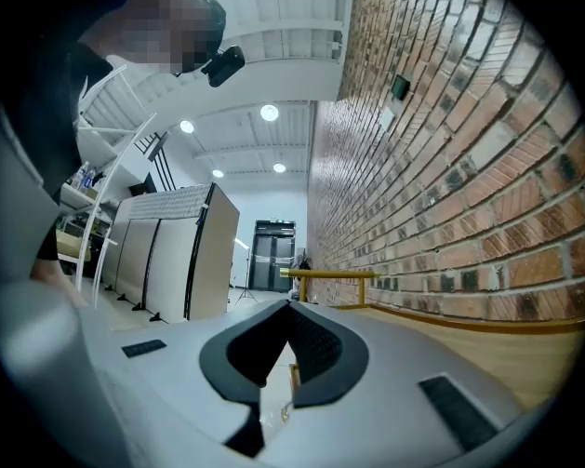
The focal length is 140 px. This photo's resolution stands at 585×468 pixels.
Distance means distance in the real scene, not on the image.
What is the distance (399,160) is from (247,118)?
572.6cm

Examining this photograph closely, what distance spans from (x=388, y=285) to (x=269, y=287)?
19.011ft

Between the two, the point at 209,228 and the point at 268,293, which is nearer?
the point at 209,228

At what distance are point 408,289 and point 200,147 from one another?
784.5 cm

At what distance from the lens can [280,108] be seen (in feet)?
12.351

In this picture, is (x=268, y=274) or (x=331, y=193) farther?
(x=268, y=274)

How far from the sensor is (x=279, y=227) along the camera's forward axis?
20.979 ft

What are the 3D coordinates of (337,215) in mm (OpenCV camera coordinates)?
(455, -189, 1388)

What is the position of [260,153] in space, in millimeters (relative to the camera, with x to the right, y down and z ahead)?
(-1411, -3632, 5677)

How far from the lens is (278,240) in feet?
20.543

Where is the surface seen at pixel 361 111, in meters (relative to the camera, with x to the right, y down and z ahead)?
(0.449, -0.791, 0.677)

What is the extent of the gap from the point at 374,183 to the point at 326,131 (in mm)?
1737

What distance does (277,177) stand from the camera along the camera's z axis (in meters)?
7.037

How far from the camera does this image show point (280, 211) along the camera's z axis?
6.517m

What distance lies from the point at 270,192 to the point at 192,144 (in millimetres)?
4410

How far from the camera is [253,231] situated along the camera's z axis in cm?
631.6

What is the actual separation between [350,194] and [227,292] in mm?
2177

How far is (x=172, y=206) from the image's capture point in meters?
1.592

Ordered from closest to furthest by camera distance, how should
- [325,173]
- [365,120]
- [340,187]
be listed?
[365,120] → [340,187] → [325,173]

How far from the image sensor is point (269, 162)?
6.265 m

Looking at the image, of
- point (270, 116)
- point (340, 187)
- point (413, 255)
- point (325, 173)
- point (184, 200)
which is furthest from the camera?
point (270, 116)

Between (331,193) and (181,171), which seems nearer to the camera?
(331,193)

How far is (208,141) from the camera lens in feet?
16.156
